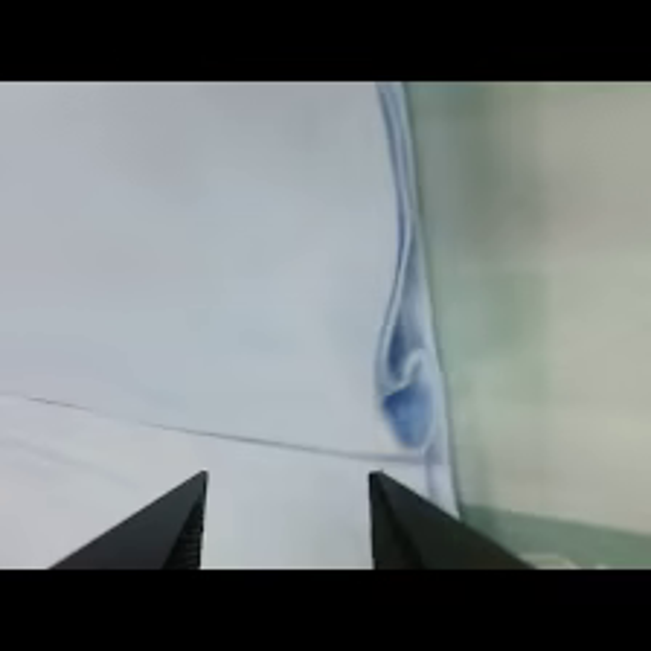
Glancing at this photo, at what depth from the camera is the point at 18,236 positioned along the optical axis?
30.8 cm

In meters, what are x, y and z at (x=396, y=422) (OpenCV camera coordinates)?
(0.041, 0.022, 0.238)

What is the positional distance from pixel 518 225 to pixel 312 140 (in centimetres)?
6.5

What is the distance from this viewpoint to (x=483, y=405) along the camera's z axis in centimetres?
21.7

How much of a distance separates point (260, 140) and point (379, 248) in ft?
0.17

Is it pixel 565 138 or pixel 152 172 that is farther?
pixel 152 172

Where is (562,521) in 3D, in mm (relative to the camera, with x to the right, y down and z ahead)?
(92, 53, 220)

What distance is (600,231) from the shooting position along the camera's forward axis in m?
0.17

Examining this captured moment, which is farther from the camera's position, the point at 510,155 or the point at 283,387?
the point at 283,387

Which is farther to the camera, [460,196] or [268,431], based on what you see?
[268,431]

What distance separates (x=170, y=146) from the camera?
23.3 centimetres

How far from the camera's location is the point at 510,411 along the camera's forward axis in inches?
8.39

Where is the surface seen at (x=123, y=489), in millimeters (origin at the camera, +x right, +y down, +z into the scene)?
(-88, 71, 370)

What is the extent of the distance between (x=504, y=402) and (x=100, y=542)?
0.436ft

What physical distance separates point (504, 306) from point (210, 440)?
156 millimetres

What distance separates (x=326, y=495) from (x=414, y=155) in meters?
0.15

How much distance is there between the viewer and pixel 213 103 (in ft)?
0.70

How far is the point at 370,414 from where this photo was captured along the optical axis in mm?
242

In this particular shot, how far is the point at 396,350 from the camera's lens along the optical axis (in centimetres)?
22.3

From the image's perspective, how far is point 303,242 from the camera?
0.22 m

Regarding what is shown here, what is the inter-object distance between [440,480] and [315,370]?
6.0 centimetres
